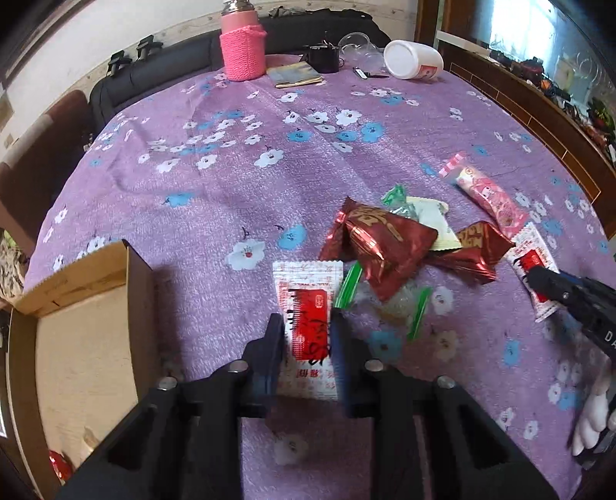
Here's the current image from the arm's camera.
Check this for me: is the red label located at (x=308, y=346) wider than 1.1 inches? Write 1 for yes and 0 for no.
0
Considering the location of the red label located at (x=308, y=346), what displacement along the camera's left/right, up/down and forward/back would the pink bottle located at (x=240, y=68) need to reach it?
Right: 4.7 inches, down: 15.1 inches and back: 8.0 inches.
